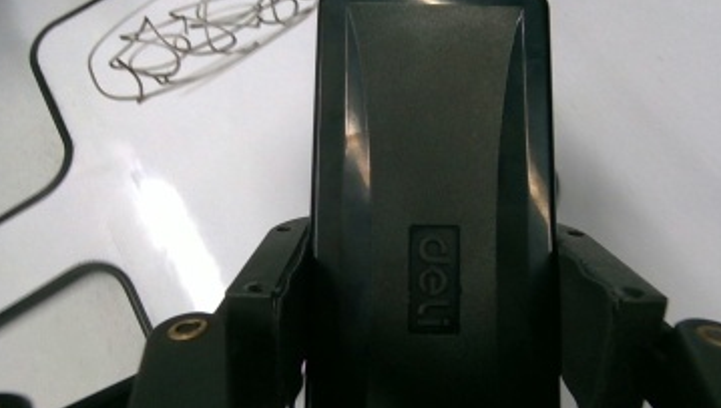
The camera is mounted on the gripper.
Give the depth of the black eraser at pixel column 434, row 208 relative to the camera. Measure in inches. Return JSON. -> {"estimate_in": 3.0}
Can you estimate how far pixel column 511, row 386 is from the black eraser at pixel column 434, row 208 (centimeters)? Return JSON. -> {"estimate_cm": 3.3}
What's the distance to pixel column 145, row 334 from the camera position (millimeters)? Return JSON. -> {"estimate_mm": 164}
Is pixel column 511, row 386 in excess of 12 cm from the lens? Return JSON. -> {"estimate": false}
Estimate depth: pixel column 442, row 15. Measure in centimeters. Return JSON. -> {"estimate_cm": 7.9}
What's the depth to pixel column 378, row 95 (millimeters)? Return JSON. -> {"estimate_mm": 78}
